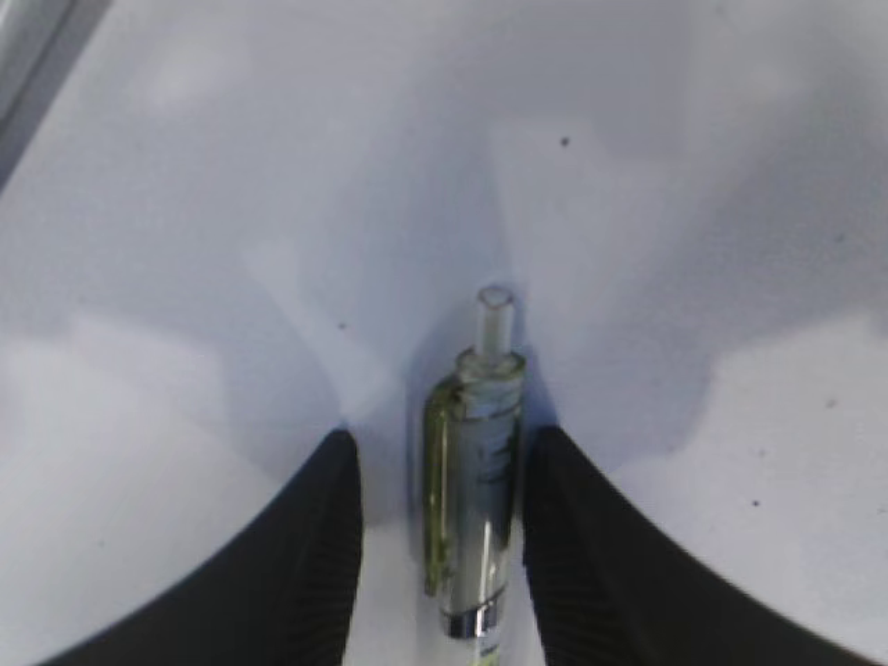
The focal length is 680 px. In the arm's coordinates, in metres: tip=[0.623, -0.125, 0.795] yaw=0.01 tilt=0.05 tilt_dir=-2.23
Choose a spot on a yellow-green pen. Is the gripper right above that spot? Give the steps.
Yellow-green pen: at (473, 471)
Spot straight below the gripper: (440, 449)
Offset right in the image ≈ 0.005 m
Offset up in the image ≈ 0.005 m, after correcting for the viewing angle (in raw pixels, the point is below the landing spot)
Image right, in the arm's axes = (cos(yaw), sin(yaw)) = (cos(0.01), sin(0.01)) = (1.000, 0.010)
Image up, in the arm's axes = (-sin(yaw), cos(yaw)) = (-0.010, 1.000)
Move = offset right · image right + offset up · image up = 0.005 · (1.000, 0.010) + 0.005 · (-0.010, 1.000) = (0.005, 0.005) m
Target = tip + move = (0.623, -0.125) + (0.005, 0.005) = (0.628, -0.120) m
Length of the move = √(0.005² + 0.005²) = 0.007 m
Lined up (within 0.02 m)? 0.007 < 0.02, so yes
